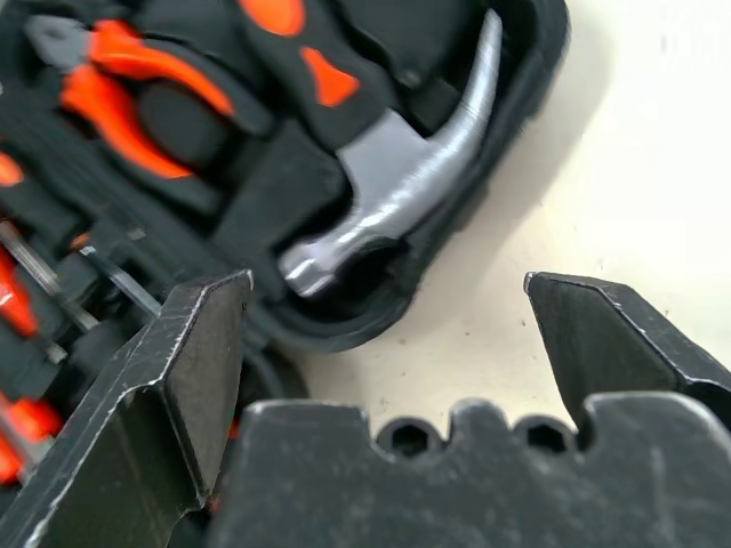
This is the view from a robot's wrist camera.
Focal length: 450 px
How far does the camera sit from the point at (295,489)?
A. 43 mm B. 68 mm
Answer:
A
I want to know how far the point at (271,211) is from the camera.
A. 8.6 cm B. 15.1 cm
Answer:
B
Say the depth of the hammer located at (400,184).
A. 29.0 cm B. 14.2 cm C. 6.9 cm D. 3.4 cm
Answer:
B
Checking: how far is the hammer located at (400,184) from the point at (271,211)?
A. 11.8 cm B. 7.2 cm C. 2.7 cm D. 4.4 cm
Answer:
D
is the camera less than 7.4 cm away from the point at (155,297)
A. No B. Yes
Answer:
A
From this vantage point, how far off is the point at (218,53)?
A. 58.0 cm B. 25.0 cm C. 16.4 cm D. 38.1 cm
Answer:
C
